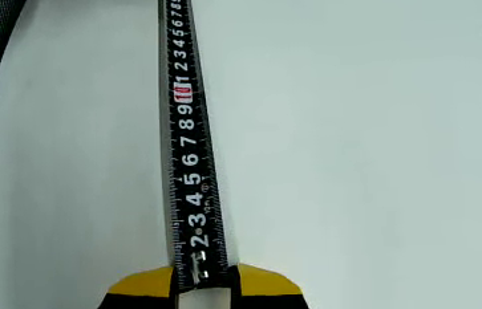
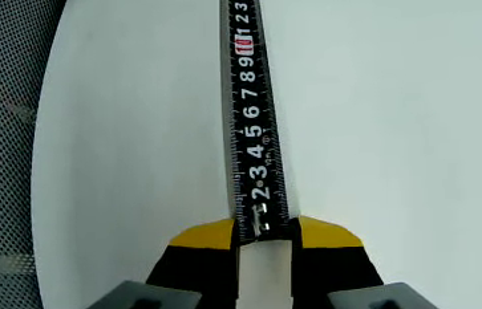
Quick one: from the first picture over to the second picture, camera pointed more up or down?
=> down
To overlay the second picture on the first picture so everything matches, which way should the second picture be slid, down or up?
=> down
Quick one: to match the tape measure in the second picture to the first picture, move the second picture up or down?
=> down
